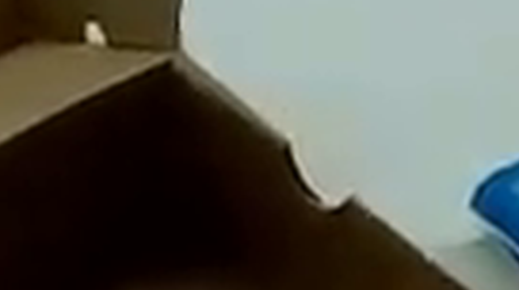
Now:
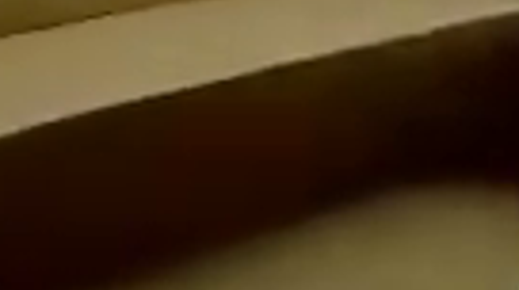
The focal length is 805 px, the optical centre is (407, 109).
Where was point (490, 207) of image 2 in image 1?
out of view
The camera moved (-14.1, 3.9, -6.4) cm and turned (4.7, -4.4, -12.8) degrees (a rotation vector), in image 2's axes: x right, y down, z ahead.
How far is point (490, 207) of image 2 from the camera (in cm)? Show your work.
In image 1: out of view, so can't triangulate
Depth ≈ 36.3 cm
